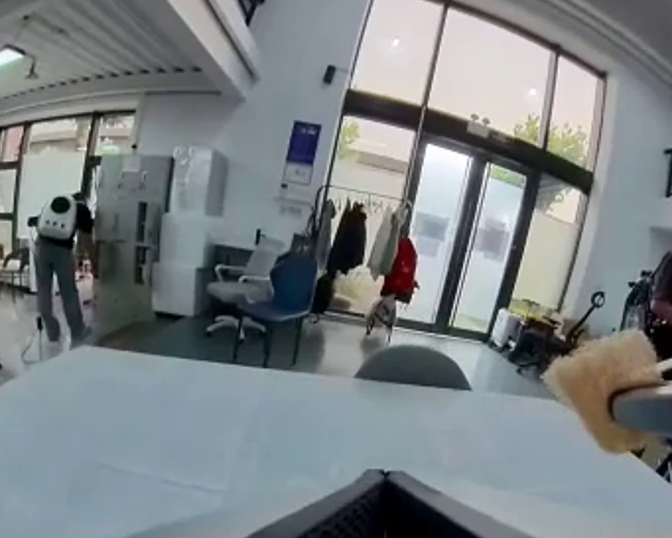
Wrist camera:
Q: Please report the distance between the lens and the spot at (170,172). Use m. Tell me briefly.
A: It's about 3.00 metres away.
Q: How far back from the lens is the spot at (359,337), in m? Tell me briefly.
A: I'd say 3.16 metres.
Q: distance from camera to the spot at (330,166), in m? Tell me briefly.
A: Around 3.48 metres.
